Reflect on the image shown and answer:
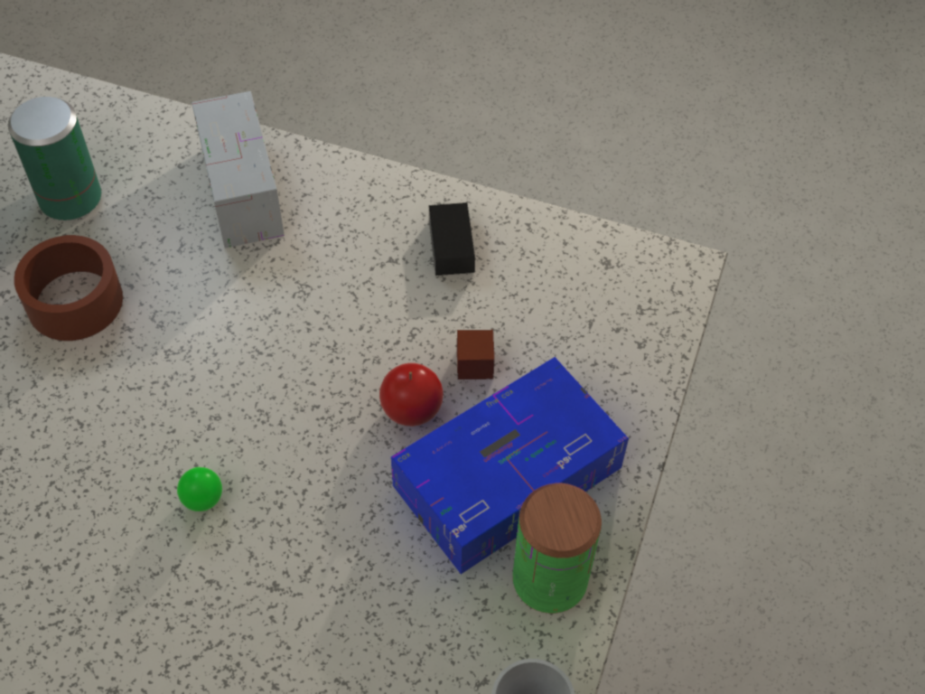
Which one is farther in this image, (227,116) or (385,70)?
(385,70)

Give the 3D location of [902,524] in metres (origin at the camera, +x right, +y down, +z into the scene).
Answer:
(0.686, 0.276, 1.984)

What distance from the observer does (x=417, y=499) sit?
1.114 meters

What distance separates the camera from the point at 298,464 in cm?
117.8

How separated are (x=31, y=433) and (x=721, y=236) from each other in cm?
143.7

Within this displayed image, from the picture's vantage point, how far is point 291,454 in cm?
118.3

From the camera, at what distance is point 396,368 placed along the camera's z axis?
3.878 feet

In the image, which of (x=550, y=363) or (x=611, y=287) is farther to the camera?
(x=611, y=287)

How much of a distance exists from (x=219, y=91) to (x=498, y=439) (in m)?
1.557

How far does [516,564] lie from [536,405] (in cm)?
15.4

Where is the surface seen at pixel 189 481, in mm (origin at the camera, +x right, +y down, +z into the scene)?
(-241, 118, 1123)

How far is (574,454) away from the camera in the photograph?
1.123 meters

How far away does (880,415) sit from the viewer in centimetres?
209.4

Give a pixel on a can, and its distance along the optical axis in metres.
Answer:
[555,547], 1.002 metres

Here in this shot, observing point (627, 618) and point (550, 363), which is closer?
point (550, 363)

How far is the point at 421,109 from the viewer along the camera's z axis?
2.465 m

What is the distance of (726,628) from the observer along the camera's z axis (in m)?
1.885

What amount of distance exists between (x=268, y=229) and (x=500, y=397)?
32.7 centimetres
